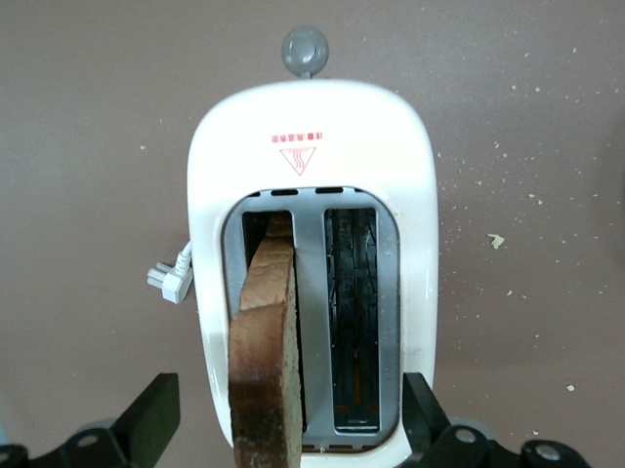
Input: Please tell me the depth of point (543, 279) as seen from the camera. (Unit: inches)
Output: 13.4
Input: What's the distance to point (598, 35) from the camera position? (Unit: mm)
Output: 296
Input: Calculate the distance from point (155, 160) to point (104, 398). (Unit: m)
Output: 0.269
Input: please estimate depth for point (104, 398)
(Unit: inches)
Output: 16.1
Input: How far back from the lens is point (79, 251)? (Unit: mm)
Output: 372
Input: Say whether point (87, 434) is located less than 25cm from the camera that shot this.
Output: yes
